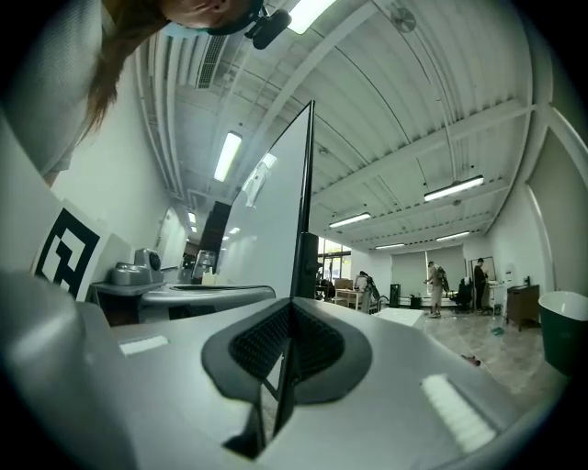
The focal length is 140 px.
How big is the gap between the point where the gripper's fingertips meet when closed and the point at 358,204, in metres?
3.235

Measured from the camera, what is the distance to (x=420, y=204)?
2421mm

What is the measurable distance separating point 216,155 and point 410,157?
287.6 centimetres

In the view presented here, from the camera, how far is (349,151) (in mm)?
1715

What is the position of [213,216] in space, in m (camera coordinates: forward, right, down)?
(3.632, -2.275, -0.403)

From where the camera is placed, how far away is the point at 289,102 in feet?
3.807

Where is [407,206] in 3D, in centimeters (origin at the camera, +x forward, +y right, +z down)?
(260.6, 258.5, -55.0)

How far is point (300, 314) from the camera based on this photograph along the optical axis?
9.8 cm

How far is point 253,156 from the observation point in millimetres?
1964

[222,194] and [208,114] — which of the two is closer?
[208,114]

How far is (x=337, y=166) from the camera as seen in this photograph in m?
2.028

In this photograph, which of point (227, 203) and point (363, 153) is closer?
point (363, 153)

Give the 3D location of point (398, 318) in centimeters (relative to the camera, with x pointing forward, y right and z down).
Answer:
(143.5, 142.6, 119.7)

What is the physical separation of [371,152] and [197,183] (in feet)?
11.472

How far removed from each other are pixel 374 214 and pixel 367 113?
259.2 centimetres

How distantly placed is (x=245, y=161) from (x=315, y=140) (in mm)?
1051

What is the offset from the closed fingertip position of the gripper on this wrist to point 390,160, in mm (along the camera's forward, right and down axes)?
(1495, 1367, -1042)

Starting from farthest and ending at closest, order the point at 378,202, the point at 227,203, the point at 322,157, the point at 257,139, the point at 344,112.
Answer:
the point at 227,203
the point at 378,202
the point at 322,157
the point at 257,139
the point at 344,112

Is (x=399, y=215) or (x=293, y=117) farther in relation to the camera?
(x=399, y=215)

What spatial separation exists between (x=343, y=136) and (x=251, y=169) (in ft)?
5.107

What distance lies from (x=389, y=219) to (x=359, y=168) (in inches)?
73.56

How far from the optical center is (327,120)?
1.322 meters

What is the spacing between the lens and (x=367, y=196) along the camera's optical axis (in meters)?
2.610

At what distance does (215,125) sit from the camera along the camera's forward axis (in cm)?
144.4

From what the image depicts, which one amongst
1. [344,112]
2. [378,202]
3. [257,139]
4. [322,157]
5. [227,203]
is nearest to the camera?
[344,112]

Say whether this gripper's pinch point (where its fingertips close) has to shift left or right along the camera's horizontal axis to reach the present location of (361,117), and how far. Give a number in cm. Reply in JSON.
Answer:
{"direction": "right", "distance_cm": 76.6}
